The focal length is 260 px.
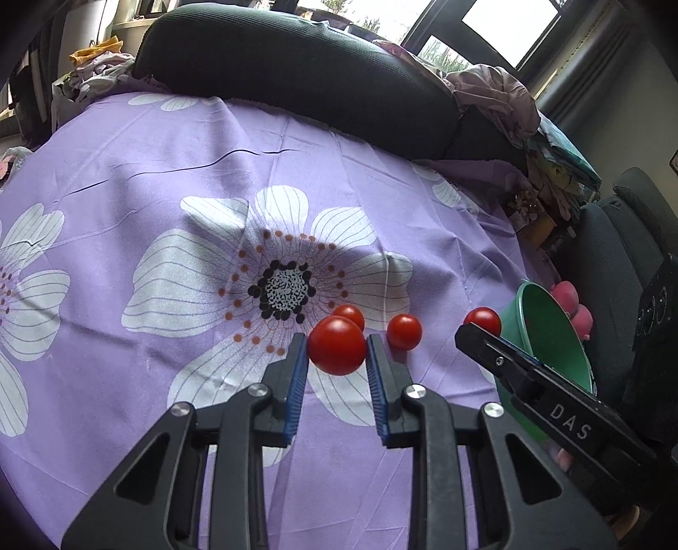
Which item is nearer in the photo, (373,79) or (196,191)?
(196,191)

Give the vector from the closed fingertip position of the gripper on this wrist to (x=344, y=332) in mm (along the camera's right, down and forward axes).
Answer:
(2, -11, -19)

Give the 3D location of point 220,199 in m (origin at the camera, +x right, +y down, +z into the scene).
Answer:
(-0.111, -0.073, 0.217)

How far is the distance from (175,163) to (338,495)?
0.339m

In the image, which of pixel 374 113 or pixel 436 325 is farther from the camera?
pixel 374 113

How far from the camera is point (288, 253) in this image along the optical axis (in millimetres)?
198

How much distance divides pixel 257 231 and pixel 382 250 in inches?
4.43

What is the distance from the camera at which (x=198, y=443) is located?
61 millimetres

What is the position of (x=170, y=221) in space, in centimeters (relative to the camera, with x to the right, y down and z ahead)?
(-12.6, -4.1, 16.1)

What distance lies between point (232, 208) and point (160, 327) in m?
0.122

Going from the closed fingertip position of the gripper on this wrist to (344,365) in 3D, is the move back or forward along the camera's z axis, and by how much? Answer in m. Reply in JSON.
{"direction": "back", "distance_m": 0.020}

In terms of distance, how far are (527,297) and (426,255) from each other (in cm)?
15.5

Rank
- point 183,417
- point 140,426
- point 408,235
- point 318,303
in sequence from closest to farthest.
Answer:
point 183,417
point 140,426
point 318,303
point 408,235

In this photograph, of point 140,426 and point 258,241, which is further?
point 258,241

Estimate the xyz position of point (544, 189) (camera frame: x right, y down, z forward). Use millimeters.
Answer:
(612, -262, 569)

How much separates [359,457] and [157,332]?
15.4 centimetres

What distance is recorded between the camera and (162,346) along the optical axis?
12.2cm

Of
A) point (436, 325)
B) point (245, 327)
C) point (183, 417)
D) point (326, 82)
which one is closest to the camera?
point (183, 417)

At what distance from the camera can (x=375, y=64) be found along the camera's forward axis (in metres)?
0.389

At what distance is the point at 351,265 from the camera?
222 mm

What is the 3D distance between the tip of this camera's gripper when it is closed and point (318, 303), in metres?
0.079

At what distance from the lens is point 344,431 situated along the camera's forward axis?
0.159m

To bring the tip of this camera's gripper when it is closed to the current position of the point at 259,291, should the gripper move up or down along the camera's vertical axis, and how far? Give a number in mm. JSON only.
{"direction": "up", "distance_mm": 24}

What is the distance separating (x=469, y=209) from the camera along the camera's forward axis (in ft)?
1.531

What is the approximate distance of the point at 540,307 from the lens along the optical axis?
0.932 feet

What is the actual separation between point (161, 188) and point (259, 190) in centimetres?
9.7

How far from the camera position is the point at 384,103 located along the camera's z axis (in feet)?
1.439
